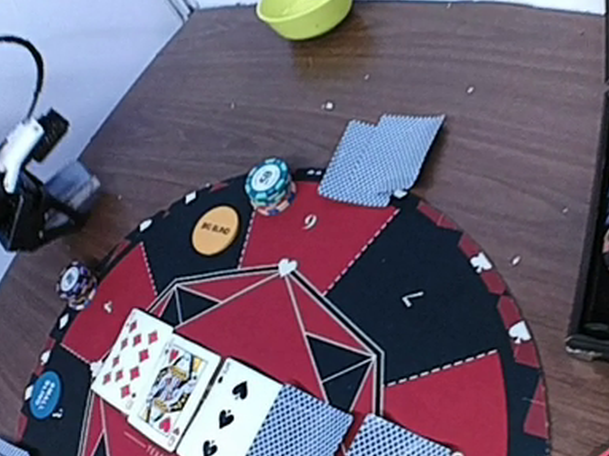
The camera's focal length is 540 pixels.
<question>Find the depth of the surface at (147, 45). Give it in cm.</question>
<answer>Approximately 80.8 cm.</answer>
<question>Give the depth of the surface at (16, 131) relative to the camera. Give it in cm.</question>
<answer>Approximately 52.2 cm.</answer>
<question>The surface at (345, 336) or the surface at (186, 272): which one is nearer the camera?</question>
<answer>The surface at (345, 336).</answer>
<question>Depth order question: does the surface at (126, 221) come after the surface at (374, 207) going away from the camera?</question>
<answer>Yes.</answer>
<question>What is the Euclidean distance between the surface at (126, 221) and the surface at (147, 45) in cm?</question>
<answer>Approximately 37.8 cm.</answer>
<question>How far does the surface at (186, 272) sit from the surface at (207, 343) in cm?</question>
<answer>Approximately 7.9 cm.</answer>
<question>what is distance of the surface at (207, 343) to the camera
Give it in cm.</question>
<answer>Approximately 42.4 cm.</answer>
